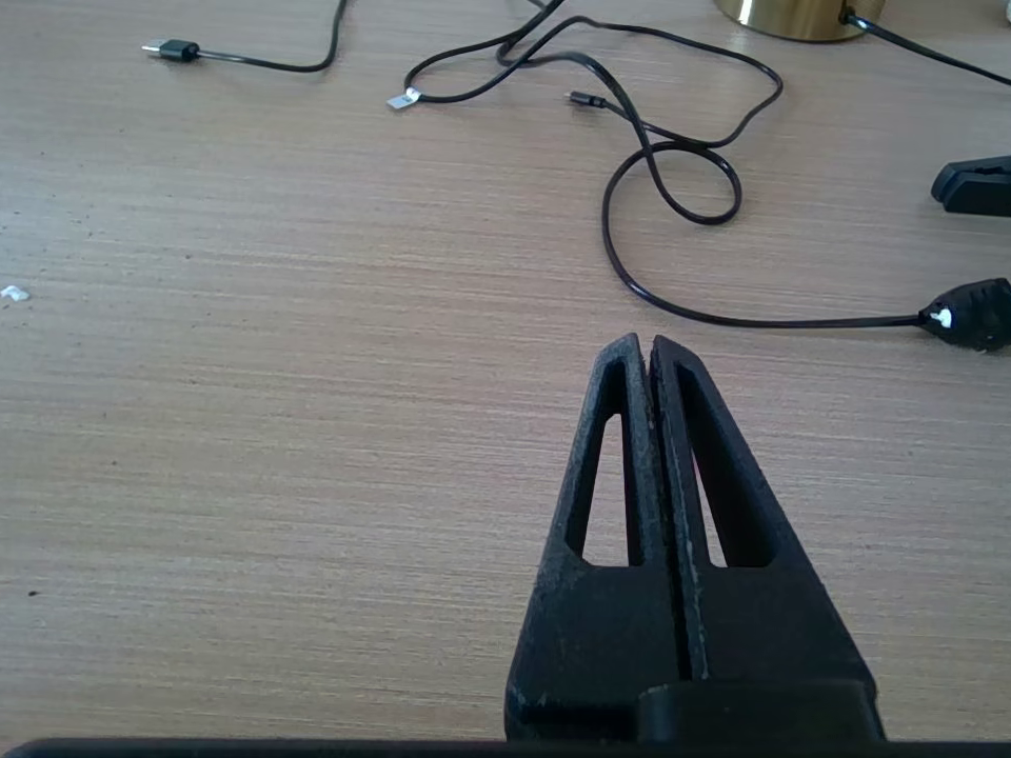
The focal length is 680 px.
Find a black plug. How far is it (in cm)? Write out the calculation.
Location: (977, 317)
Edges: (970, 283), (992, 349)
Span in the image = √((992 − 970)² + (349 − 283)²) = 70 px
Real span ≈ 3.0 cm
Depth = focal length × real span ÷ span in the image = 680 × 3.0 ÷ 70 = 29.1 cm
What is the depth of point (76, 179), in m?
0.337
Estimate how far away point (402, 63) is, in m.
0.404
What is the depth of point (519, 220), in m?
0.332
